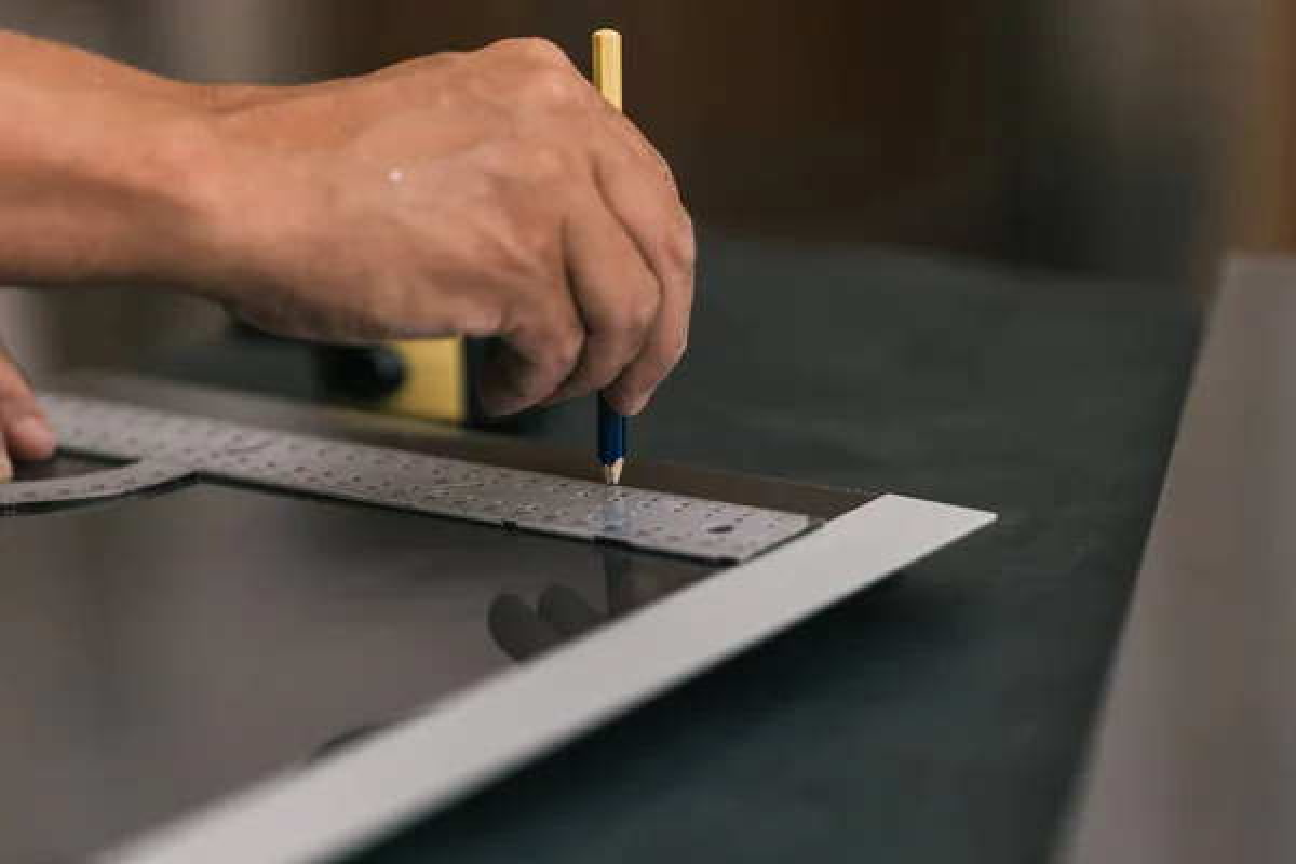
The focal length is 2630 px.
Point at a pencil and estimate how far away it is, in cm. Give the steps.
Pixel: (608, 413)
Edge pixels: (603, 29), (612, 482)
Apparent span = √((612 - 603)² + (482 - 29)²) = 453 px
Real span ≈ 11.5 cm
Distance = focal length · real span / apparent span = 2630 · 11.5 / 453 = 66.8 cm
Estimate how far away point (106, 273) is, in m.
0.61
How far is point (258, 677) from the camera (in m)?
0.55
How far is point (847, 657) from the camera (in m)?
0.61
